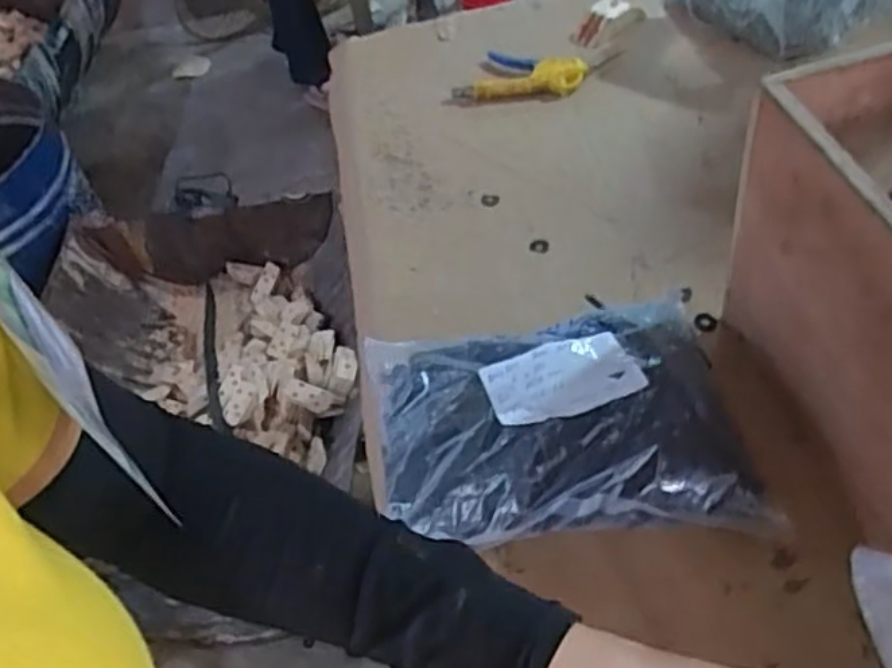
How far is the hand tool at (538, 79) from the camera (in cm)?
96.3
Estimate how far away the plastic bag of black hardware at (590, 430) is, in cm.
62.4
